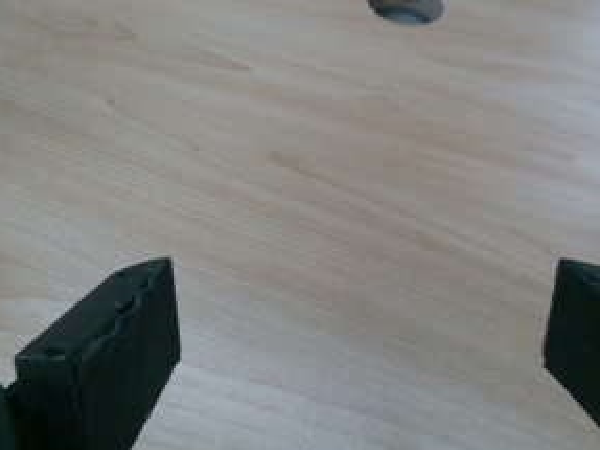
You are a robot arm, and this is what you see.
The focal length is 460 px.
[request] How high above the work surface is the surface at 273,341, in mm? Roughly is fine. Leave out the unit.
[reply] 0
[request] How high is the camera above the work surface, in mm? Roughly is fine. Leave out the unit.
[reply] 163
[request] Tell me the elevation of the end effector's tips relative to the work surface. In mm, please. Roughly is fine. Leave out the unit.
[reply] 64
